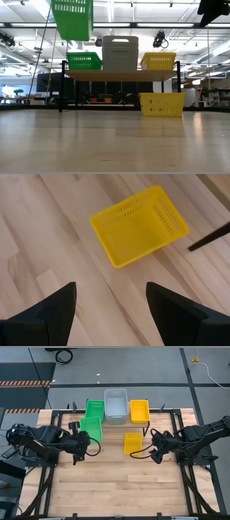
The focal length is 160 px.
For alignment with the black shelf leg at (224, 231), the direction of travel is right.
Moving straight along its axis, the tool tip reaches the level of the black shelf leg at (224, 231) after 0.129m.
